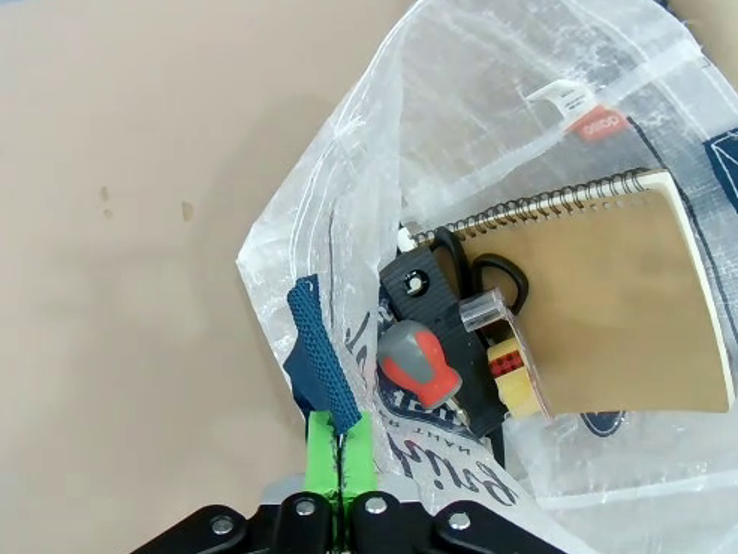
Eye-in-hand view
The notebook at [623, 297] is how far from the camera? Its depth is about 25.9 centimetres.
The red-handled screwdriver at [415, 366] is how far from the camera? Its depth is about 25.1 centimetres.
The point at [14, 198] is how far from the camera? Its depth is about 32.0 centimetres.
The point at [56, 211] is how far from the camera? Its depth is about 32.8 centimetres.
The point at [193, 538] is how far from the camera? Its depth is about 9.2 centimetres.
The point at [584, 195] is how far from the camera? Its depth is about 24.6 centimetres.
